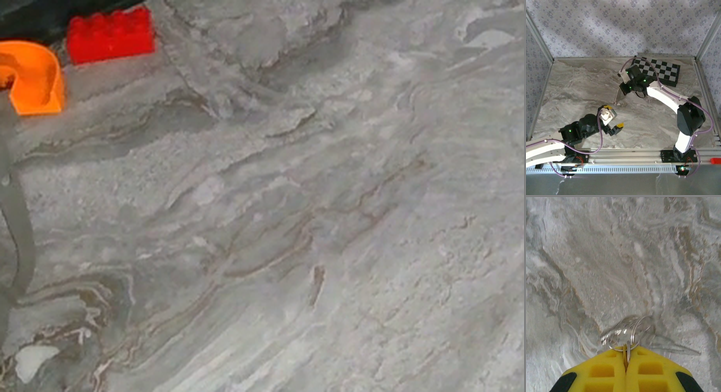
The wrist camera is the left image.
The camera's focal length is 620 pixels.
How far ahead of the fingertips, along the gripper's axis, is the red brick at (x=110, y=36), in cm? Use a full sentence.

The gripper's remaining advance to be level with the red brick at (x=110, y=36) is 38.4 cm.

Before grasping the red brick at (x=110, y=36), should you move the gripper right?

no

